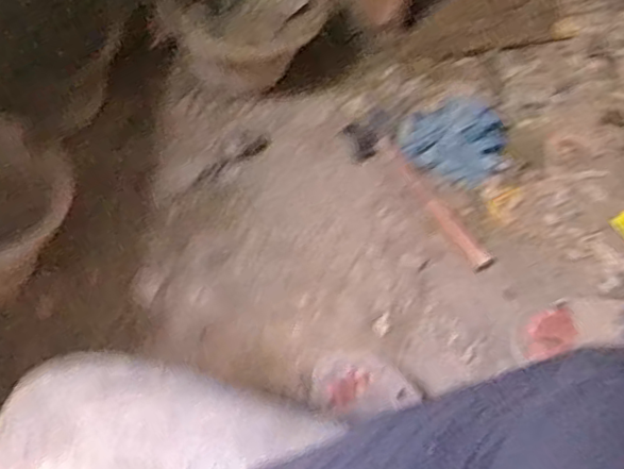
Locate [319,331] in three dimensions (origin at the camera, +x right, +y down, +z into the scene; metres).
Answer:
(0.008, 0.127, 0.884)

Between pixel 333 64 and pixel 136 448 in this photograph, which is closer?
pixel 136 448

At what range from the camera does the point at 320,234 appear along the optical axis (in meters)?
0.96

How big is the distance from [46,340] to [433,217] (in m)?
0.56

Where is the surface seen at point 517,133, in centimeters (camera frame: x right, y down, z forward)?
(32.6, -16.3, 109.5)

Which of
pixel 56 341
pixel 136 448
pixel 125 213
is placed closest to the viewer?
pixel 136 448

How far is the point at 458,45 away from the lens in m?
1.23

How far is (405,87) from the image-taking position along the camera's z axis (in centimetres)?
113.9

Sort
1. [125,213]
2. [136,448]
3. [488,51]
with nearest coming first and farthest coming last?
[136,448] → [125,213] → [488,51]

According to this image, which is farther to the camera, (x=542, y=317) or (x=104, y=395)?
(x=542, y=317)

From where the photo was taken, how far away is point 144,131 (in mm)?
1007

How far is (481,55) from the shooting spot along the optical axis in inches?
48.85

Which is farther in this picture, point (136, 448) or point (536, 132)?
point (536, 132)

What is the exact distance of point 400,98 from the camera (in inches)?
44.88

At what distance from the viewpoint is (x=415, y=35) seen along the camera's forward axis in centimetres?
120.2

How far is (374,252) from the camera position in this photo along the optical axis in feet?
3.11

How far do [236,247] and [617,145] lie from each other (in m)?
0.64

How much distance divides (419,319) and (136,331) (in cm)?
37.4

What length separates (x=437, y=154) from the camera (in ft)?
3.36

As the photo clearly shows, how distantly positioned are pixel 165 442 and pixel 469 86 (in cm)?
93.2

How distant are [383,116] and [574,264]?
0.38 meters

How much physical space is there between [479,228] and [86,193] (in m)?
0.58

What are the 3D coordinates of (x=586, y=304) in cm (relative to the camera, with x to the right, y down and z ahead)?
(36.6, 9.3, 93.6)
